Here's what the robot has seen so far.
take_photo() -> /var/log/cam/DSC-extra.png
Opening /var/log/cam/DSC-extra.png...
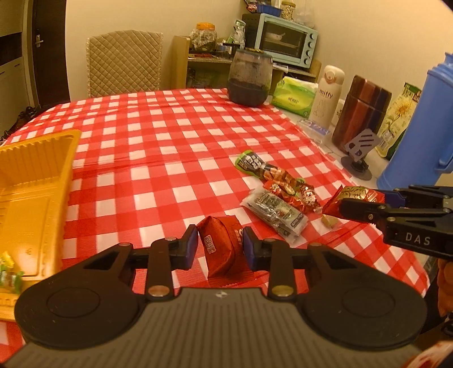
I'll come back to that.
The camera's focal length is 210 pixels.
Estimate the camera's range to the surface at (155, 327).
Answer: 4.3 centimetres
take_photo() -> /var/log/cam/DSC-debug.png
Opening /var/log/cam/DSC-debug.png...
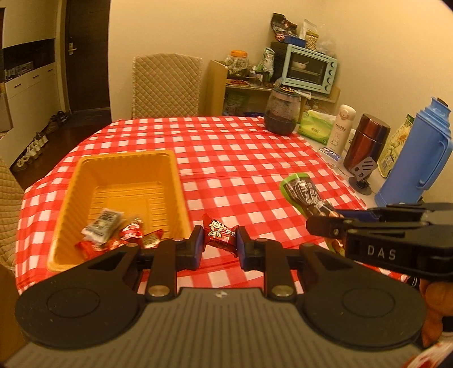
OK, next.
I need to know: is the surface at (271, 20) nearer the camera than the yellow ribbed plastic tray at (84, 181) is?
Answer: no
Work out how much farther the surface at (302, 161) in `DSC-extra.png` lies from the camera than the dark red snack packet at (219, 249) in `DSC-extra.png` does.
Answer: 25.9 centimetres
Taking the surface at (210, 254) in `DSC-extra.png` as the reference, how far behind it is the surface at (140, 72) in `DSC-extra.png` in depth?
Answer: 86.9 centimetres
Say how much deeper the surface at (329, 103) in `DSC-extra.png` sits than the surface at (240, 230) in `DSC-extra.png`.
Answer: 34.3 centimetres
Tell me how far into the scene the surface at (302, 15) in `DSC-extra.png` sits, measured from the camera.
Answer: 101.3 centimetres
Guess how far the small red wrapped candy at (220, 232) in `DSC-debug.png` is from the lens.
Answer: 14.6 centimetres
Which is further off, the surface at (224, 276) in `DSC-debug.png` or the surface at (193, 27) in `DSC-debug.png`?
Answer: the surface at (193, 27) in `DSC-debug.png`
